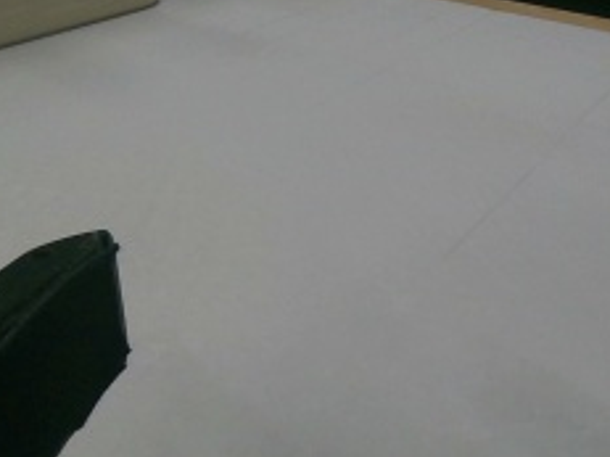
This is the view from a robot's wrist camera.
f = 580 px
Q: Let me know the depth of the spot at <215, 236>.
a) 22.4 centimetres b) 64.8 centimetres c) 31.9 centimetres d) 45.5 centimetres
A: a)
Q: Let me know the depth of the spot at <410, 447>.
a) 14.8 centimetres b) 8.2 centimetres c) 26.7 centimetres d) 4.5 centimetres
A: a)
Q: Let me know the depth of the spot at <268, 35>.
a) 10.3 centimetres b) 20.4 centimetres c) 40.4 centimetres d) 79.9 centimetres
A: c)
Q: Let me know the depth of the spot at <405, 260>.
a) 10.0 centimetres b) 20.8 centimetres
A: b)
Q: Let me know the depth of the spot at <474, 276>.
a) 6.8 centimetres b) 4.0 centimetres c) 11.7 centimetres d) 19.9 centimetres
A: d)
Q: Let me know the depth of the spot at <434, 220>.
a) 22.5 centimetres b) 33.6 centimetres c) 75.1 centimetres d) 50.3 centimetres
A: a)
